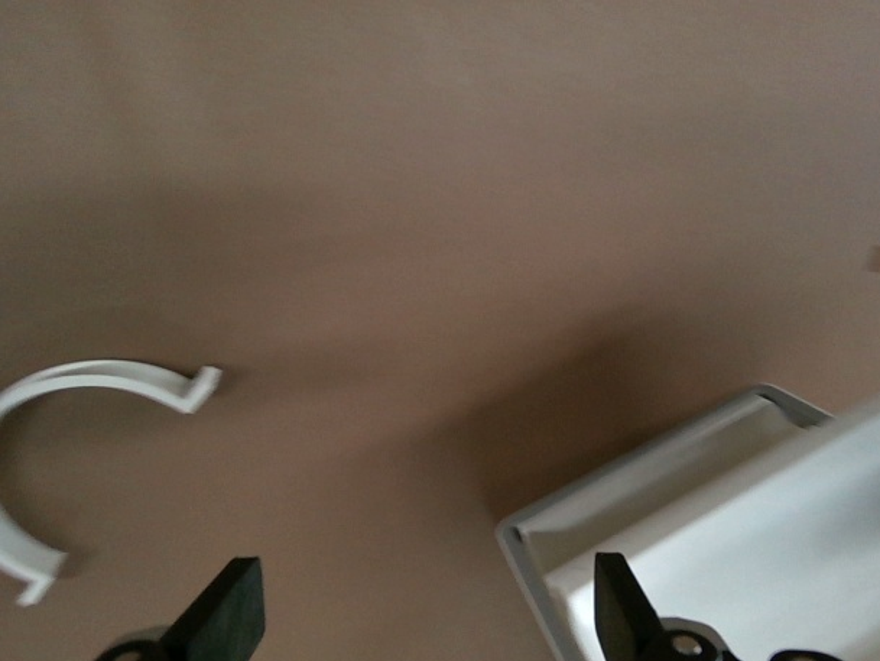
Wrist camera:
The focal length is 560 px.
Measured from the fingertips, the white curved strip is 0.342 meters away.
